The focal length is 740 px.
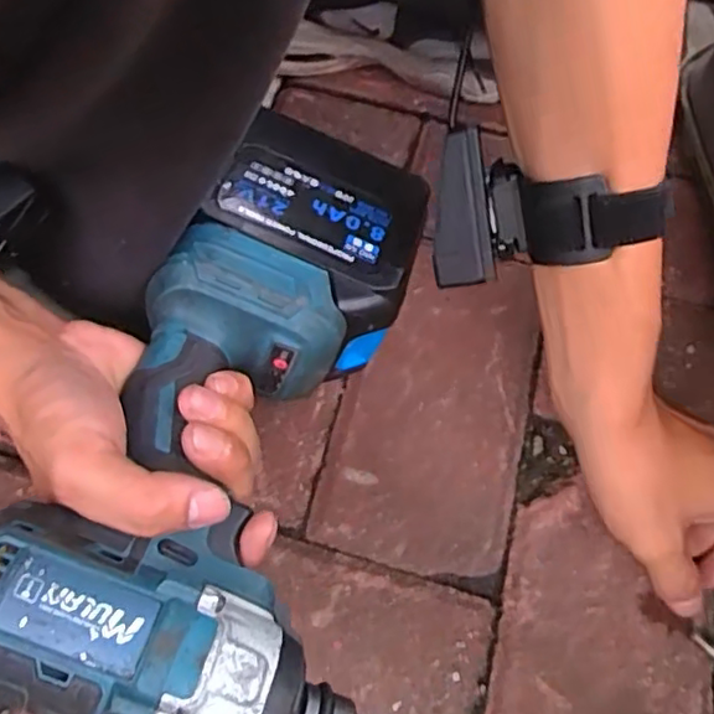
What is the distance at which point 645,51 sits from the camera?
0.902ft

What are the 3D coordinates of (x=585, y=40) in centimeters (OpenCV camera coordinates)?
(8.0, -11.2, 27.1)

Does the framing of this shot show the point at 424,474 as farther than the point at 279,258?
Yes

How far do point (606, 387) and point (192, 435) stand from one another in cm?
17.8

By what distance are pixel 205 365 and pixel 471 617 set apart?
210mm

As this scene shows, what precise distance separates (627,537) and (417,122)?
0.362 meters

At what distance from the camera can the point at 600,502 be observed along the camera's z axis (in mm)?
357

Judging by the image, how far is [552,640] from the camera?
40.4 centimetres

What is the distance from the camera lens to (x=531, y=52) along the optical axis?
28.4 cm

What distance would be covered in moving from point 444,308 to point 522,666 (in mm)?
221

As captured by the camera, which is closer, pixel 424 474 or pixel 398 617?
pixel 398 617

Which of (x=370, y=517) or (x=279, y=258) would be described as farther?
(x=370, y=517)

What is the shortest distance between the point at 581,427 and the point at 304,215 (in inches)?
6.30

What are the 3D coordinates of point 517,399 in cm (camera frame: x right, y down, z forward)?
(10.0, 2.7, 47.5)

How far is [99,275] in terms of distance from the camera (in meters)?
0.349

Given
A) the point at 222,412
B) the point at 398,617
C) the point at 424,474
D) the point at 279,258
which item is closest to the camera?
the point at 222,412

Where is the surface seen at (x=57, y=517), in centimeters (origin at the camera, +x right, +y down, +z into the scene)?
(-10.7, 5.8, 25.8)

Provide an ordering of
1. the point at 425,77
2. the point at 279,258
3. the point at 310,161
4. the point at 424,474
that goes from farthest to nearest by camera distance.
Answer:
the point at 425,77
the point at 424,474
the point at 310,161
the point at 279,258

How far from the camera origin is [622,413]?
1.085 ft

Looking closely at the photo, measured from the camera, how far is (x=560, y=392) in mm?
348

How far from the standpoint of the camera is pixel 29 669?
22.5 cm

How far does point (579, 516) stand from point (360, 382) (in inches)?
5.88

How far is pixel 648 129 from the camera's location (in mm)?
290
